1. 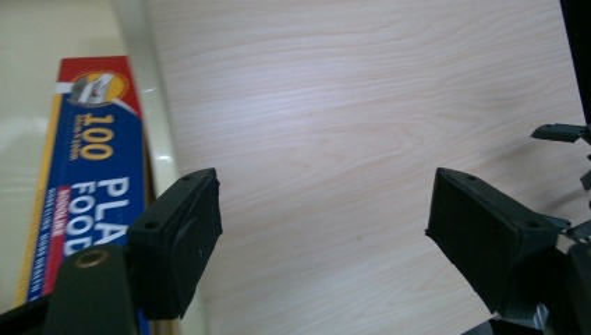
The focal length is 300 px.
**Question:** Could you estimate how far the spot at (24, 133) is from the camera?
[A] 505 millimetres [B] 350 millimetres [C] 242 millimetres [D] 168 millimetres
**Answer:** [C]

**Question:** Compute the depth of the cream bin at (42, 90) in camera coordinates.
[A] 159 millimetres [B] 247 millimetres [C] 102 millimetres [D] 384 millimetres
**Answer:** [B]

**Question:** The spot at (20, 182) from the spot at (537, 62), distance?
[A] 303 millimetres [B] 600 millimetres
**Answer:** [B]

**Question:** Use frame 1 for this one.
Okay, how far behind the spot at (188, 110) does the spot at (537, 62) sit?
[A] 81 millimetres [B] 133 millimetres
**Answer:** [B]

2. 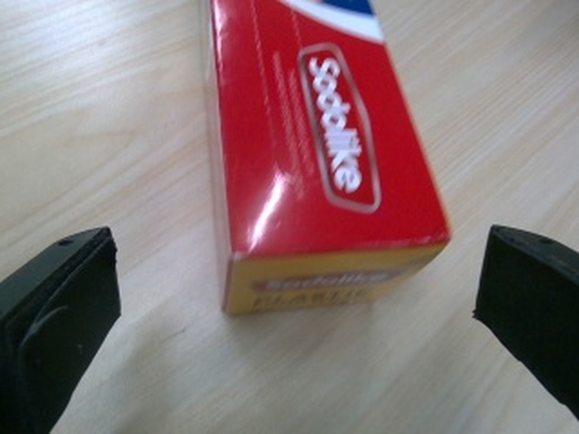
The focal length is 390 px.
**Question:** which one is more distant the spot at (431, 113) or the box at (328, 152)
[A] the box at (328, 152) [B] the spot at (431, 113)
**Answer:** [B]

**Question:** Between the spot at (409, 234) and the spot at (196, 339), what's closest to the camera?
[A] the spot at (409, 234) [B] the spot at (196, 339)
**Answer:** [A]

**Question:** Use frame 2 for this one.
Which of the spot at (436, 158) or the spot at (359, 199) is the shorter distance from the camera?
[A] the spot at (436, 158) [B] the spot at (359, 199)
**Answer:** [B]

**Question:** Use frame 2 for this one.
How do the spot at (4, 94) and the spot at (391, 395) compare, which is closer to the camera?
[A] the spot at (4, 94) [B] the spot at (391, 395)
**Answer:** [B]

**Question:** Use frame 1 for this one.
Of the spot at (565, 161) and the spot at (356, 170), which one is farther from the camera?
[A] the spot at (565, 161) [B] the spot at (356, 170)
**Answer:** [A]

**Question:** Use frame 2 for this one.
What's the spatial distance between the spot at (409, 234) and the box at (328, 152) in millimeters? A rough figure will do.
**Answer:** 29 millimetres

